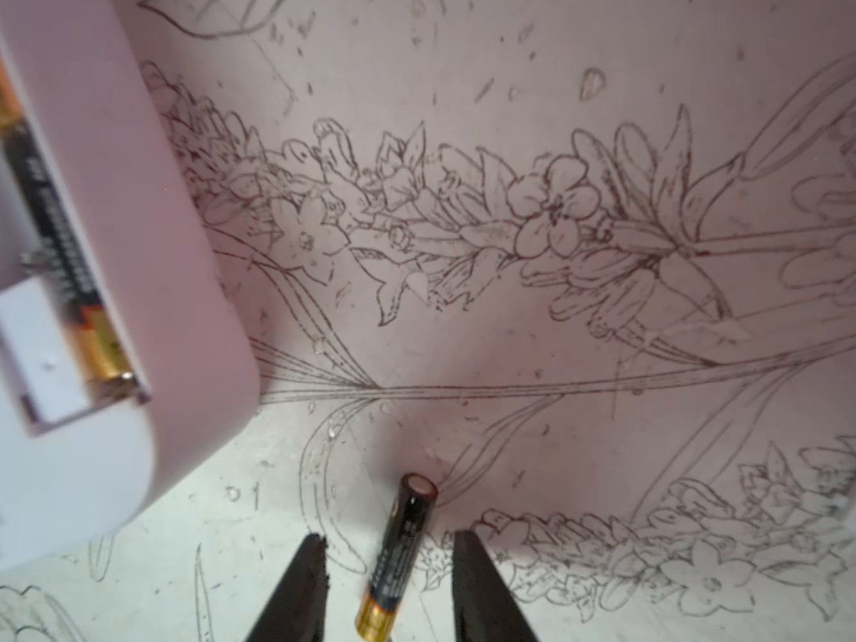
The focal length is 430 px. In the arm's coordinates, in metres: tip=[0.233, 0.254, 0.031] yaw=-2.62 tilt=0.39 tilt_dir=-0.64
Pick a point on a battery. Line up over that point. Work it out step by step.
Battery: pixel (418, 490)
Going straight down, the gripper lands at: (400, 516)
Error right in the image ~ 0.005 m
Error up in the image ~ 0.004 m
Image right, in the arm's axes = (cos(yaw), sin(yaw)) = (cos(-2.62), sin(-2.62)) = (-0.867, -0.498)
Image up, in the arm's axes = (-sin(yaw), cos(yaw)) = (0.498, -0.867)
Move = error right * image right + error up * image up = 0.005 * (-0.867, -0.498) + 0.004 * (0.498, -0.867) = (-0.002, -0.006) m
Goal = tip + move = (0.233, 0.254) + (-0.002, -0.006) = (0.231, 0.248) m
Length of the move = sqrt((-0.002)**2 + (-0.006)**2) = 0.006 m
Lined up to begin with (within 0.02 m)? 0.006 < 0.02, so yes
